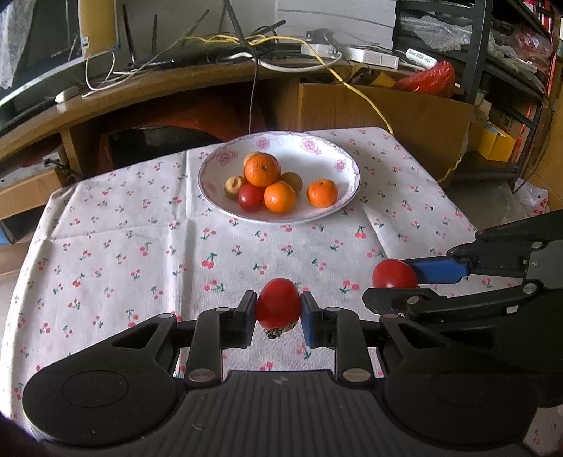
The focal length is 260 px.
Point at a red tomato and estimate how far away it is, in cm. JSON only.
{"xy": [277, 304], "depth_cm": 13.5}
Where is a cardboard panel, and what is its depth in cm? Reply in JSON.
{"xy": [390, 115], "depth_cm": 41.7}
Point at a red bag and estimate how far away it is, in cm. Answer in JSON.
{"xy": [429, 77], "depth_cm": 37.2}
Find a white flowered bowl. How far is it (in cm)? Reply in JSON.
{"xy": [337, 158], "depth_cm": 31.4}
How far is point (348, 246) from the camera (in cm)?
25.2
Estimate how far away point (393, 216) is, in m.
0.280
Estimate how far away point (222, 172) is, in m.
0.309
